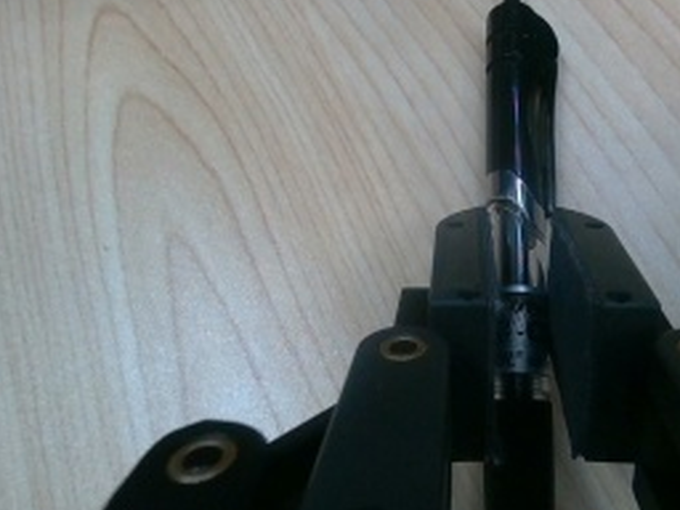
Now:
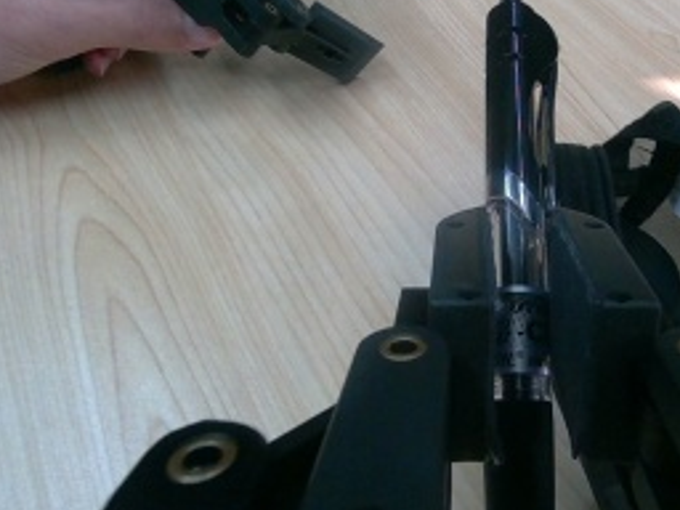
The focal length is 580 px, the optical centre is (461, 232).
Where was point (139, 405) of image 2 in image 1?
hidden
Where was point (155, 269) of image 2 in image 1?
[242, 188]
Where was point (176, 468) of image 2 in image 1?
on the gripper
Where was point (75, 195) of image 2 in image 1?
[113, 52]
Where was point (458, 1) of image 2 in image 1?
out of view
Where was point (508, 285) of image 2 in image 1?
moved
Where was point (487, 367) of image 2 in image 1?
on the gripper
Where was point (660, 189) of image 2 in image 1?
out of view
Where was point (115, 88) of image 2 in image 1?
out of view
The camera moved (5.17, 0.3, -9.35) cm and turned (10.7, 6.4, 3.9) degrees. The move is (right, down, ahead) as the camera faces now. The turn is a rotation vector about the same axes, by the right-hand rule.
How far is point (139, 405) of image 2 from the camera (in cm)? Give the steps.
In image 1: hidden, so can't triangulate
Depth by eye ≈ 18.2 cm
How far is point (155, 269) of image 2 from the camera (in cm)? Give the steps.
In image 1: (242, 188)
Lens distortion: small
Corrected for the turn = (242, 188) rotated by (-10.7, -6.4, -3.9) degrees = (164, 315)
Parallax in y = 315 - 269 = 46 px
Pixels from centre = 315 - 232 = 83 px
Depth = (focal length * move down - pixels from centre * move ahead) / parallax = (580 * 0.3 - 83 * (-9.35)) / 46 = (174 - (-776.05)) / 46 = 950.05 / 46 = 20.7 cm
